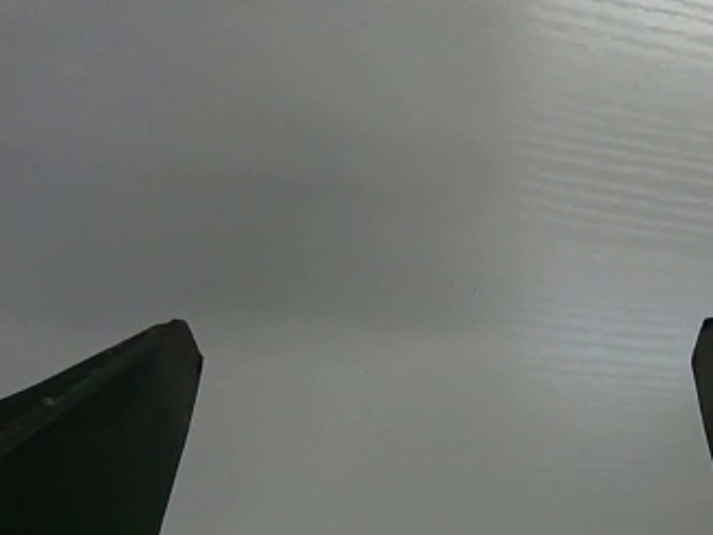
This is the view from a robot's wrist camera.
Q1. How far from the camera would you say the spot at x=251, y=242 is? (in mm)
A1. ~259 millimetres

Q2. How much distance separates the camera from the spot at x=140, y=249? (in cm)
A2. ~26.3 centimetres

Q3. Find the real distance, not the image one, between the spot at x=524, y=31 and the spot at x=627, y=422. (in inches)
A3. ~5.2 inches

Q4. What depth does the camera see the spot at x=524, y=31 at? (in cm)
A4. ~23.1 centimetres

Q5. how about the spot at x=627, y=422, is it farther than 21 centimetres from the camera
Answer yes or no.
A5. yes

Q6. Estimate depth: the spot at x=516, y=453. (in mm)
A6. ~280 millimetres

